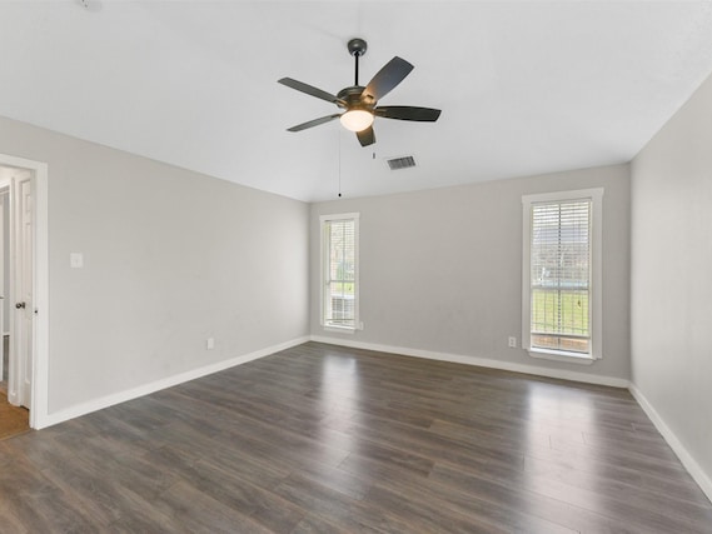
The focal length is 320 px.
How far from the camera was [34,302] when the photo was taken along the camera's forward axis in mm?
2724

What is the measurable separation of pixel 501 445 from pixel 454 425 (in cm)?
40

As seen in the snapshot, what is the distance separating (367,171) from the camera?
4515 millimetres

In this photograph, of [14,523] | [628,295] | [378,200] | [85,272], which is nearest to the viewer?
[14,523]

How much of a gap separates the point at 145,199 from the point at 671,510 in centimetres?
490

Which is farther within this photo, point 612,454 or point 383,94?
point 612,454

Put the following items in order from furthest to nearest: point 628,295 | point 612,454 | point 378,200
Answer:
point 378,200 > point 628,295 > point 612,454

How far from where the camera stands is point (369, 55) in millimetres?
2330

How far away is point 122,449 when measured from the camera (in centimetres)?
243

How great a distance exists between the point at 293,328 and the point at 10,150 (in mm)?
4017

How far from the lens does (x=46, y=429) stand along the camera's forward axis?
8.87 ft

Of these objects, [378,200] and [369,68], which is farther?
[378,200]

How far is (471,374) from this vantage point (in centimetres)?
415

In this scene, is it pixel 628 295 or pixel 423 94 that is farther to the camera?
pixel 628 295

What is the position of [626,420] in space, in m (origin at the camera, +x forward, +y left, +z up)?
(2.95, -2.42, -1.38)

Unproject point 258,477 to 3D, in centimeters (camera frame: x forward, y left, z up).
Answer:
(212, 65, -139)

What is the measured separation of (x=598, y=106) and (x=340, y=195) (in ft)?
11.5

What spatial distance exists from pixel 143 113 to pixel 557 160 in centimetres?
437

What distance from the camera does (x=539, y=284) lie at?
4229 millimetres

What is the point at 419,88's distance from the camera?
2702 millimetres

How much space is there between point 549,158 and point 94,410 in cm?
547

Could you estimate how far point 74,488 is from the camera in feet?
6.57

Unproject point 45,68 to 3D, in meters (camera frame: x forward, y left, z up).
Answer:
(2.27, 2.22, 1.42)
